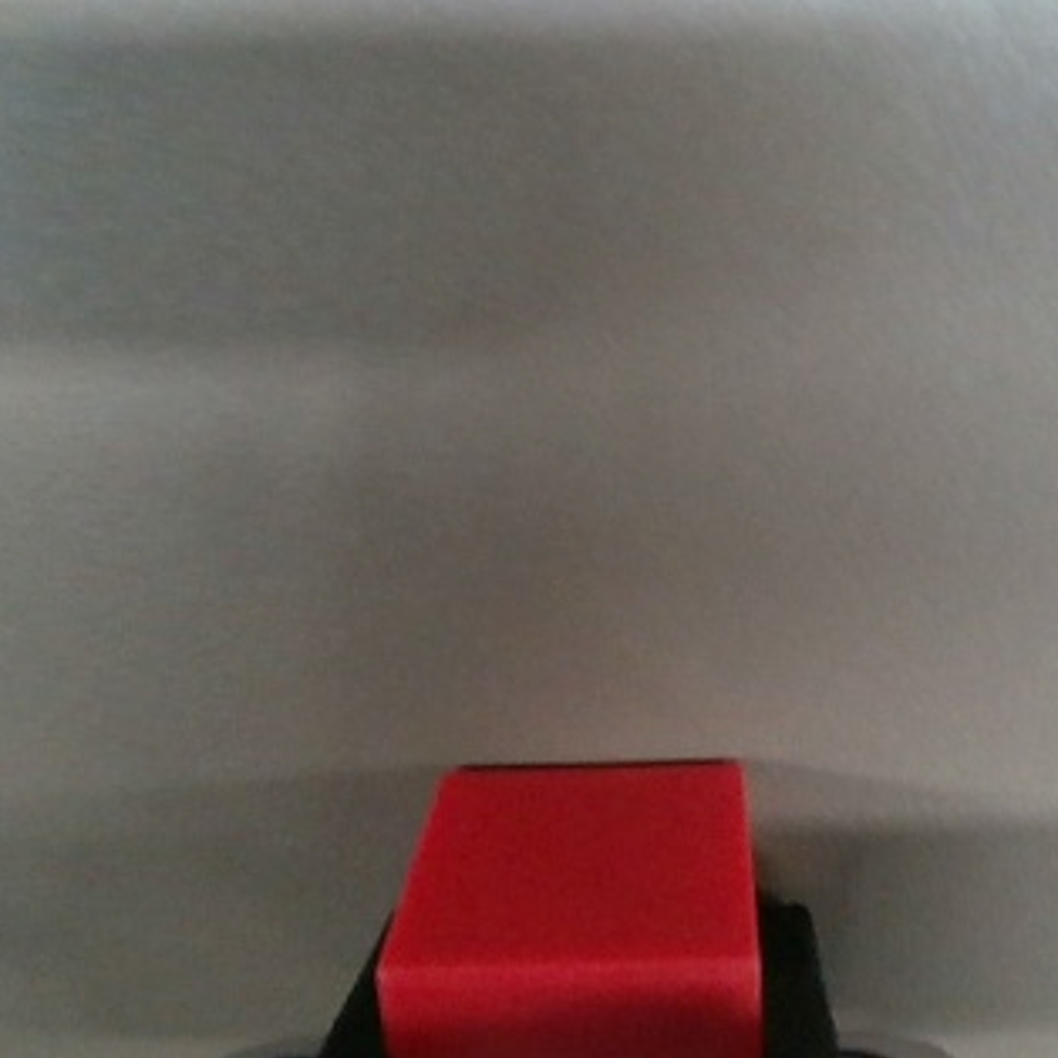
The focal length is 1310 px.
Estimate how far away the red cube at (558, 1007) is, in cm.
11.8
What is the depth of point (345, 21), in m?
0.12
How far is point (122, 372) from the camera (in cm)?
13.4
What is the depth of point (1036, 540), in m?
0.14
